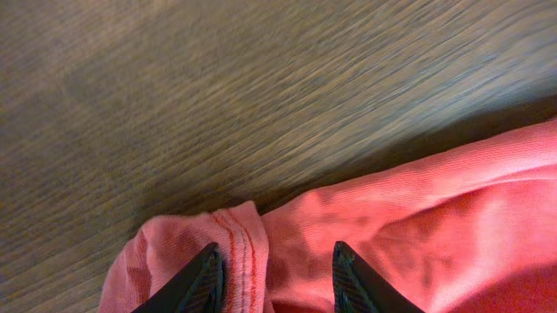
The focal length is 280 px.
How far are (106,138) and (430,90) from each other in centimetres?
14.9

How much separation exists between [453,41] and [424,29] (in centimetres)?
1.4

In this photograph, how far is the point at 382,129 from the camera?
12.6 centimetres

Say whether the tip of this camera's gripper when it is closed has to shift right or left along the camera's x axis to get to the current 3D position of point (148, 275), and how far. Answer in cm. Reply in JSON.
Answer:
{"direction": "left", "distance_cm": 4.7}

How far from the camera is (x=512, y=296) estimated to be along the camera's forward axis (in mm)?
119

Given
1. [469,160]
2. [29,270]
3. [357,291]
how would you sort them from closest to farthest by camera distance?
[357,291] < [469,160] < [29,270]

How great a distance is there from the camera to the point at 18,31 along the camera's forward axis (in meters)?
0.127

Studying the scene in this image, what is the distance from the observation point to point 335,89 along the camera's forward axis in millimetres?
125

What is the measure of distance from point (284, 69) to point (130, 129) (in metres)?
0.076

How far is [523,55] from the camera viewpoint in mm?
122

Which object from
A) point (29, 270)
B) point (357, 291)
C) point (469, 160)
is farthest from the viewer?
point (29, 270)

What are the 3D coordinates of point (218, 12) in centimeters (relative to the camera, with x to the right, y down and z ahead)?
(-2.7, -6.4, 12.4)

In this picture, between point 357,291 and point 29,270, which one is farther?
point 29,270

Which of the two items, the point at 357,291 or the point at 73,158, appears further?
the point at 73,158

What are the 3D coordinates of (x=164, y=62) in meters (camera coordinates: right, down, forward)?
(-0.052, -0.043, 0.126)

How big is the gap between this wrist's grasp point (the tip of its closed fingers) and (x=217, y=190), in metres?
0.049

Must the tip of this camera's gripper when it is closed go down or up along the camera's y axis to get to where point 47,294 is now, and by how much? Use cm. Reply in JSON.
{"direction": "down", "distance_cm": 3.4}

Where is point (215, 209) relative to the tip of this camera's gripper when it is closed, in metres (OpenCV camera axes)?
(-0.029, -0.009, 0.037)

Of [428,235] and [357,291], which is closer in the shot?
[357,291]

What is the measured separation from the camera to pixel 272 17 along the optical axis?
0.123 metres

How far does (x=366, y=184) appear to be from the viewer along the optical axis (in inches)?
4.69

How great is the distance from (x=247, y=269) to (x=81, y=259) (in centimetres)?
9.8

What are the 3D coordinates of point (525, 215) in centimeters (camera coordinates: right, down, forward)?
(10.2, 2.4, 11.6)

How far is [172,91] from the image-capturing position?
12.8 centimetres

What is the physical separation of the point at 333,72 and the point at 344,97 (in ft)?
0.039

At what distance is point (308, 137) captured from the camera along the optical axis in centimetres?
12.8

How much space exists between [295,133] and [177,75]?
5.9cm
